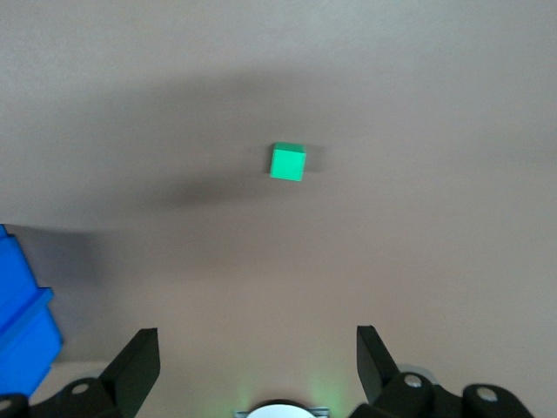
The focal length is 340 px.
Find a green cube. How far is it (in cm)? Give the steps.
Position in the image: (289, 156)
Edge pixels: (285, 178), (290, 144)
Size in the image = √((290 − 285)² + (178 − 144)²) = 34 px
Real size ≈ 4.4 cm
Distance = focal length × real size ÷ size in the image = 340 × 4.4 ÷ 34 = 44.0 cm
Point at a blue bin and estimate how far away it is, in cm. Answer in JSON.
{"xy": [30, 334], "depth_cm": 50.3}
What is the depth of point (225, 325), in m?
0.557
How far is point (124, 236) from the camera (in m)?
0.487
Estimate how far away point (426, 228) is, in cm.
46.7
